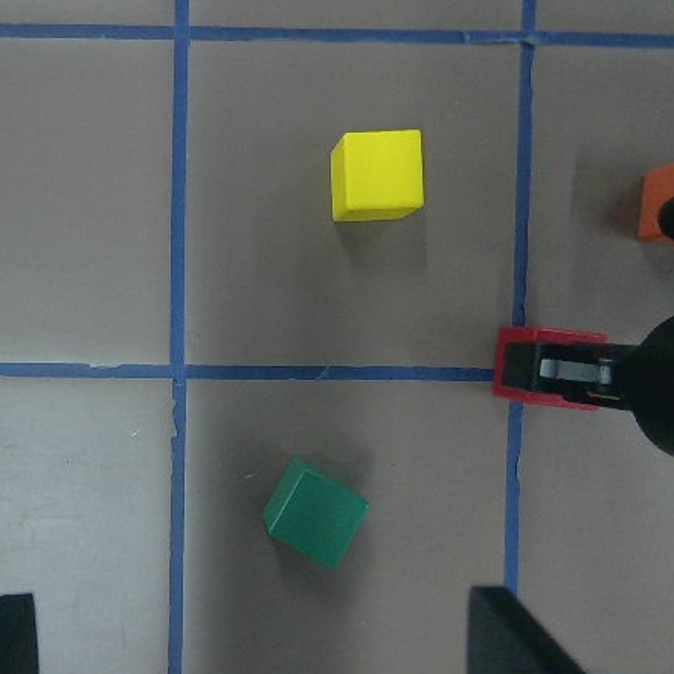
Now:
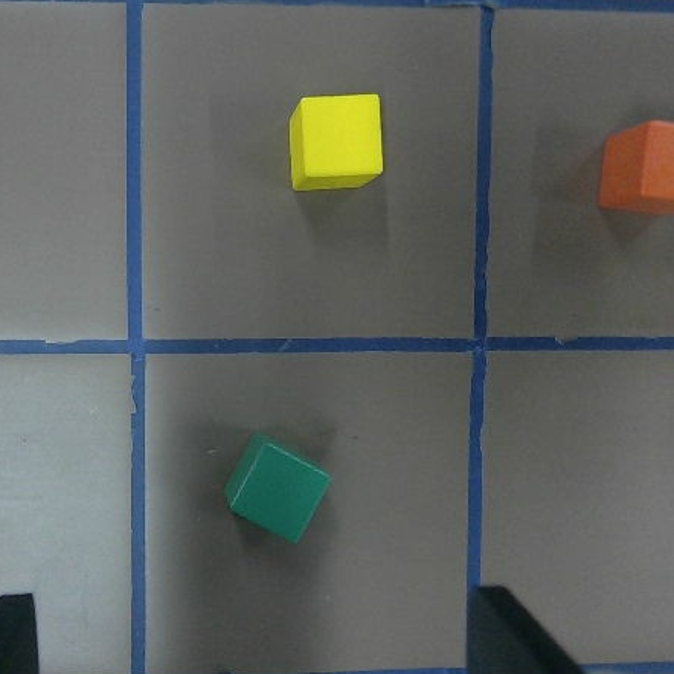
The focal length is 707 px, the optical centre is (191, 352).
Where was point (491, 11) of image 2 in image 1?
[531, 48]
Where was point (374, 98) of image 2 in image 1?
[415, 133]
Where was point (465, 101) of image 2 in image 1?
[505, 136]
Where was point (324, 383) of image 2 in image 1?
[361, 411]
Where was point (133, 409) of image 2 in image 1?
[173, 433]
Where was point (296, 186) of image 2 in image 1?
[337, 218]
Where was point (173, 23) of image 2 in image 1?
[218, 60]
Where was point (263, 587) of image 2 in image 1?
[298, 612]
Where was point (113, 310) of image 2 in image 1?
[156, 336]
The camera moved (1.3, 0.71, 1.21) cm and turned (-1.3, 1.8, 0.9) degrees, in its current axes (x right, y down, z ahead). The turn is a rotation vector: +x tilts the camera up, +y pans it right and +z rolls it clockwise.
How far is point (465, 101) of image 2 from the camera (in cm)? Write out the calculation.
In image 1: (505, 136)
Lens distortion: small
Corrected for the turn = (505, 136) rotated by (1.3, -1.8, -0.9) degrees = (477, 117)
Disparity in y = 117 − 101 = 16 px
Pixels from centre = 117 − 352 = -235 px
Depth = (focal length × move down − pixels from centre × move ahead) ÷ disparity = (707 × 0.71 − (-235) × 1.21) ÷ 16 = (501.97 − (-284.35)) ÷ 16 = 786.32 ÷ 16 = 49.1 cm
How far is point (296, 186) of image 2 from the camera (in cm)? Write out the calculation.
In image 1: (337, 218)
Lens distortion: small
Corrected for the turn = (337, 218) rotated by (1.3, -1.8, -0.9) degrees = (312, 200)
Disparity in x = 312 − 296 = 16 px
Pixels from centre = 312 − 191 = 121 px
Depth = (focal length × move right − pixels from centre × move ahead) ÷ disparity = (707 × 1.3 − 121 × 1.21) ÷ 16 = (919.1 − 146.41) ÷ 16 = 772.69 ÷ 16 = 48.3 cm
